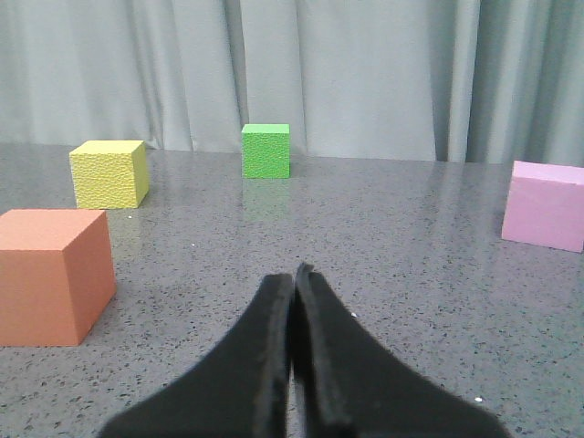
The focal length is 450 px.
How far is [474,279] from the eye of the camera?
0.336 meters

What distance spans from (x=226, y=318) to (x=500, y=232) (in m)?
0.274

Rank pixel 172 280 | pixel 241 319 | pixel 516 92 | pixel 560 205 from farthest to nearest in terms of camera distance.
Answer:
pixel 516 92
pixel 560 205
pixel 172 280
pixel 241 319

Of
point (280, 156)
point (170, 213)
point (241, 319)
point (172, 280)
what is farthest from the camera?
point (280, 156)

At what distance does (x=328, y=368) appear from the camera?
7.2 cm

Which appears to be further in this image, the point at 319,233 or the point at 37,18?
the point at 37,18

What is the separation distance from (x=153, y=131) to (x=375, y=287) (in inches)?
20.78

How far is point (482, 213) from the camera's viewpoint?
0.465 m

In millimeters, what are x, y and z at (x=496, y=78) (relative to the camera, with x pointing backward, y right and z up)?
(-653, 295, 175)

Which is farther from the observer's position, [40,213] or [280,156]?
[280,156]

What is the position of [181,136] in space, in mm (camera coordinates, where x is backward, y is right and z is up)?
(-720, -179, 100)

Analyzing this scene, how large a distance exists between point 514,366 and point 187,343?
0.600ft

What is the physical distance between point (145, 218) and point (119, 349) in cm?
20.6

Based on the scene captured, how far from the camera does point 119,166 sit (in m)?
0.455

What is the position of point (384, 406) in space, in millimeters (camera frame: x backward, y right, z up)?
(-62, 13, -29)

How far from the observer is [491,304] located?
0.304 meters

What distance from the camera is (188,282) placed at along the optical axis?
32.9cm

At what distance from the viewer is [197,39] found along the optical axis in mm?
655

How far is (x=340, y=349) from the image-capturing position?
0.079 meters

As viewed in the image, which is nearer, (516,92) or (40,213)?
(40,213)

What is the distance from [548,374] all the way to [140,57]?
66.4 cm

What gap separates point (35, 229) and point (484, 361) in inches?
10.49

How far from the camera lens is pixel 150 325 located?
27.9cm
